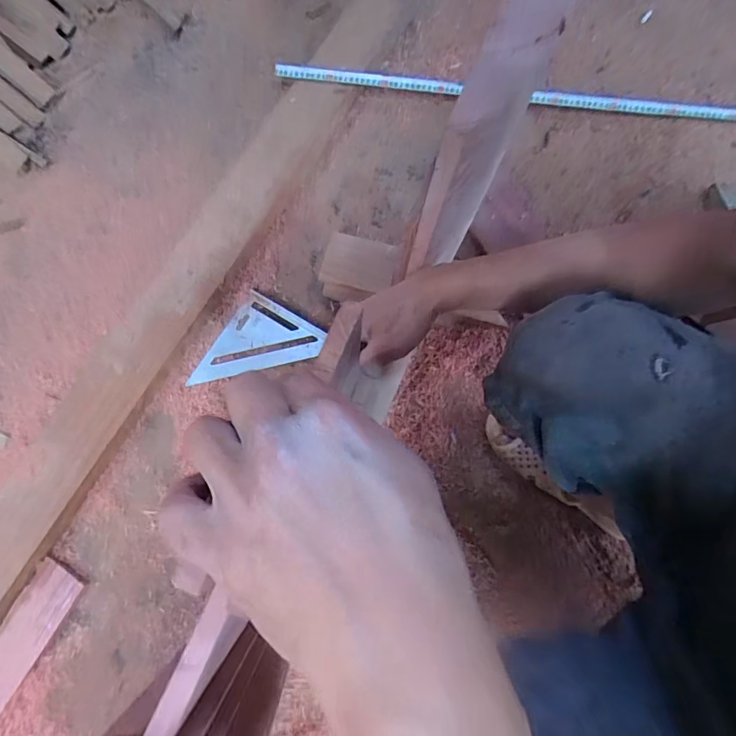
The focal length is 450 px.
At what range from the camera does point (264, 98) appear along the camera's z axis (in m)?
0.849

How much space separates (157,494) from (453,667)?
626 mm

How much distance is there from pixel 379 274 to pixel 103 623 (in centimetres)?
62.9

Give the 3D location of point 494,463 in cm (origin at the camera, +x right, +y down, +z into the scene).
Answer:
(18.0, 13.7, 66.9)

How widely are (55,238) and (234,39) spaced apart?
533 millimetres

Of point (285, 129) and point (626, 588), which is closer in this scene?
point (626, 588)

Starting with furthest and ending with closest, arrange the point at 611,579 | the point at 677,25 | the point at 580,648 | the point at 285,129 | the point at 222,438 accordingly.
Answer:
the point at 677,25, the point at 285,129, the point at 611,579, the point at 580,648, the point at 222,438

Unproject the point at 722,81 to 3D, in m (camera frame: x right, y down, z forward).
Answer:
(0.616, -0.503, 0.828)

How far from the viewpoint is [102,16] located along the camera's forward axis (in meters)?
0.882

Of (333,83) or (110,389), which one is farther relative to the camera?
(333,83)

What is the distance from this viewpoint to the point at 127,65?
0.890 meters

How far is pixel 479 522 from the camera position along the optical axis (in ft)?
2.143

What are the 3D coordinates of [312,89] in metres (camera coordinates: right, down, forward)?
(-0.102, -0.498, 0.785)

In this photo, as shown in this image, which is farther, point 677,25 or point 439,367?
point 677,25

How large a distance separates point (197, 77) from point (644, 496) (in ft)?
3.214

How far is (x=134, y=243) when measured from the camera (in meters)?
0.762

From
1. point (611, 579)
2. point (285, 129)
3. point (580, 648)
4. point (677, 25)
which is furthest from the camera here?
point (677, 25)

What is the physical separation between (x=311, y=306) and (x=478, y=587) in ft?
1.579

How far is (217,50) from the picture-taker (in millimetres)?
872

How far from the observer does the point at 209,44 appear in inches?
34.81

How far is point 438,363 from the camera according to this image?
693mm

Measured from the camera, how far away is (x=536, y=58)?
0.300m

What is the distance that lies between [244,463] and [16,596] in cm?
68.6
